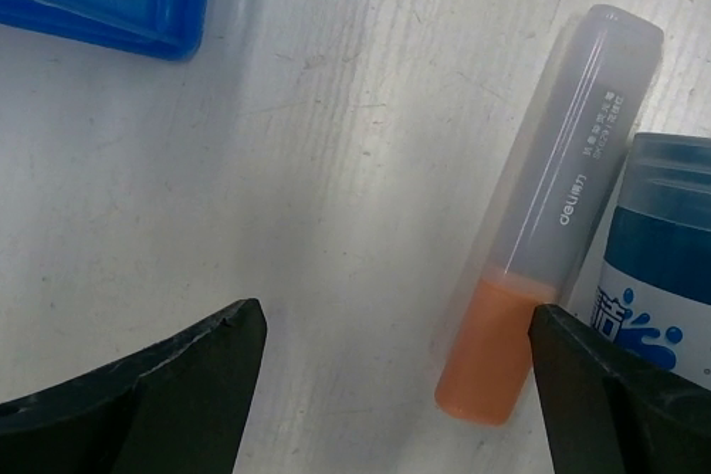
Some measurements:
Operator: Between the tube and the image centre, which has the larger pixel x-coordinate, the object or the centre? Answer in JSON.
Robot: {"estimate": "the object"}
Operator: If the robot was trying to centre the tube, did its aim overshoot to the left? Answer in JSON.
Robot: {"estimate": "yes"}
